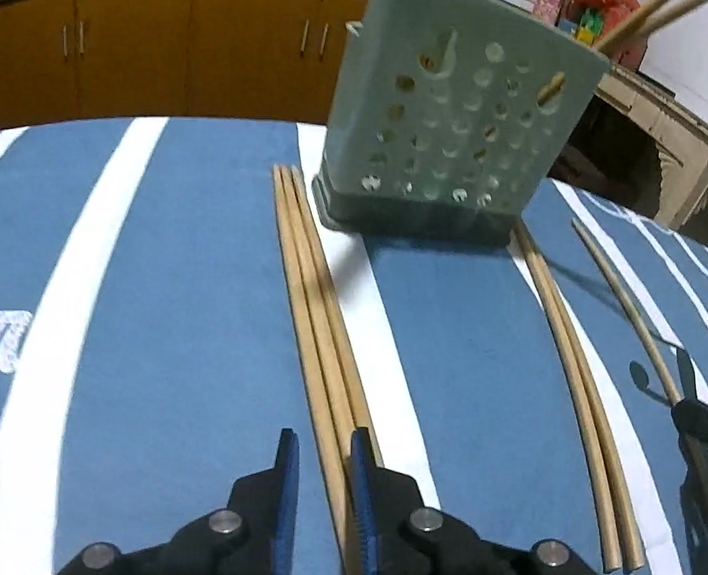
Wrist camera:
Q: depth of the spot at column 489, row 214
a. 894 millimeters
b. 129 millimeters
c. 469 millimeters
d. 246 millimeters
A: d.
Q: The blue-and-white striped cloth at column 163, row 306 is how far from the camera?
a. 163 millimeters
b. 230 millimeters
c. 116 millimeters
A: a.
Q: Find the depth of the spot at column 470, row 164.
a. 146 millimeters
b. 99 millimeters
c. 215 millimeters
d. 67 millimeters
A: c.
